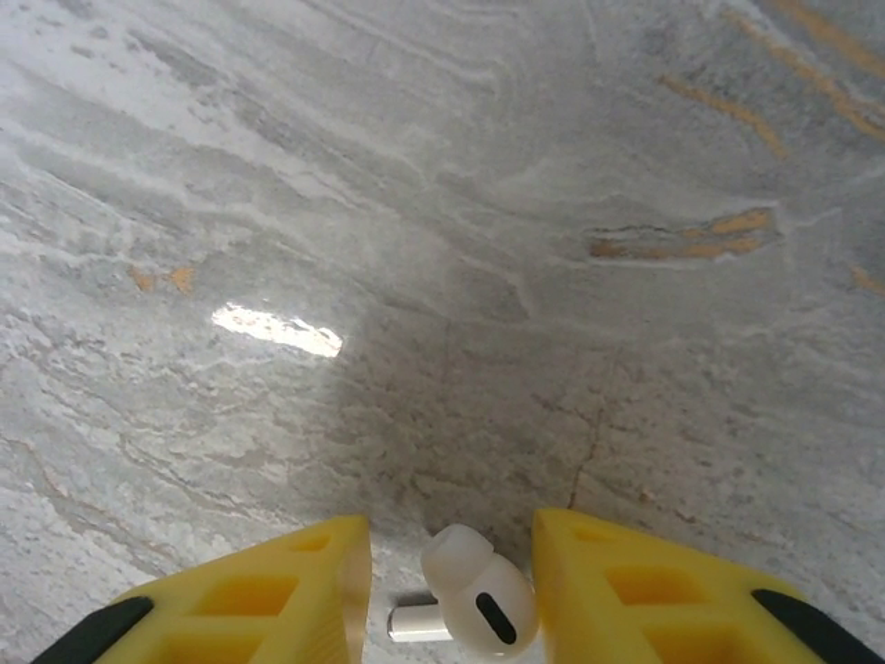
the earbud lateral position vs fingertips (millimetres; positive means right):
+6
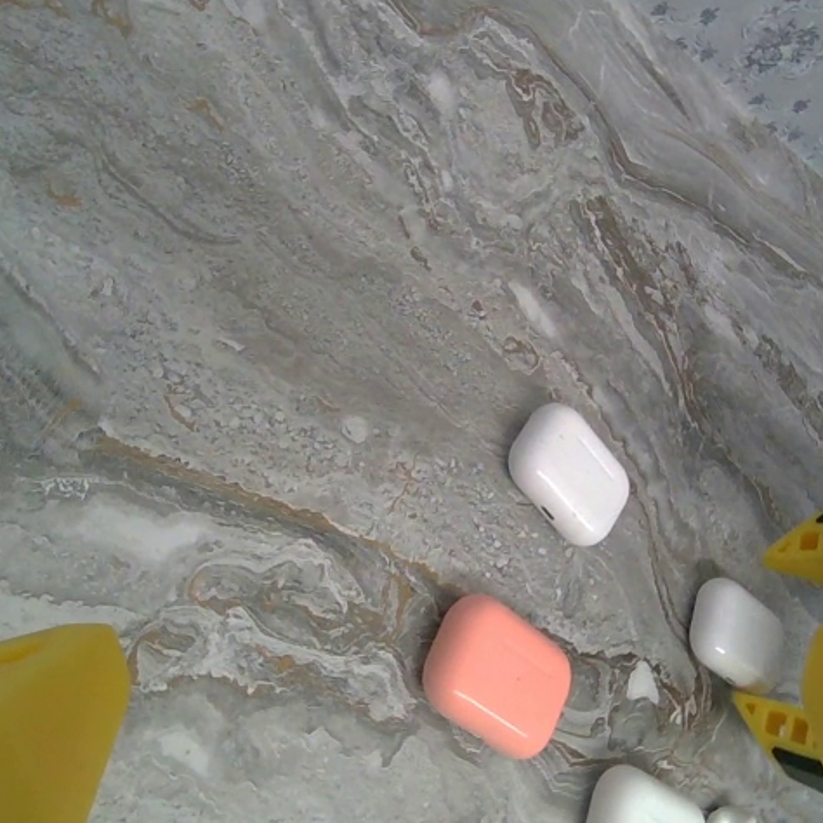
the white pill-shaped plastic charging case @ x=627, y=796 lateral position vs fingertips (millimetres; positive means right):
+66
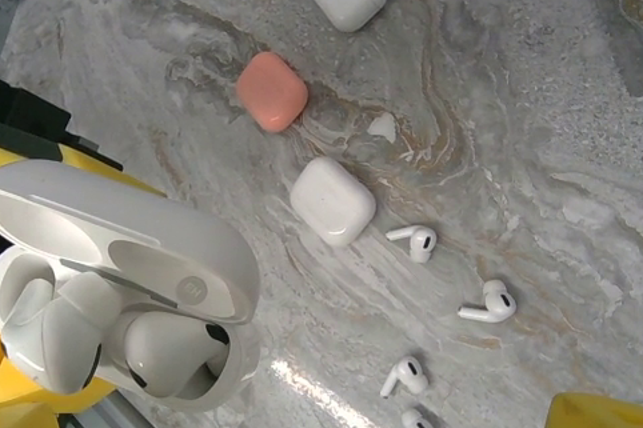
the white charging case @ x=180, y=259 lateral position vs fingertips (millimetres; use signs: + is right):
-21
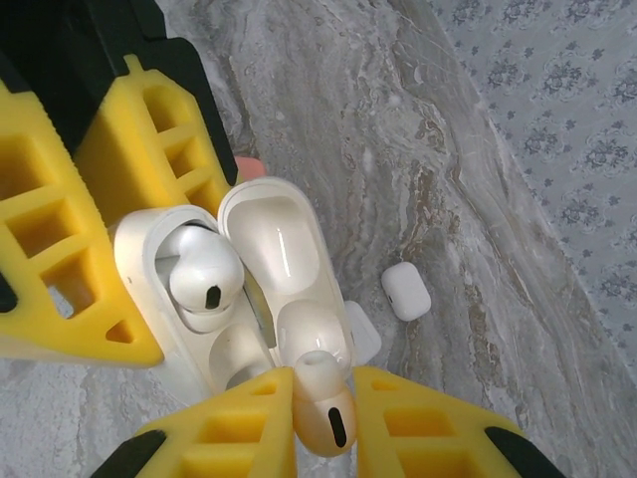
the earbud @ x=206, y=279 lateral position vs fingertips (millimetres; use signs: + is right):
-23
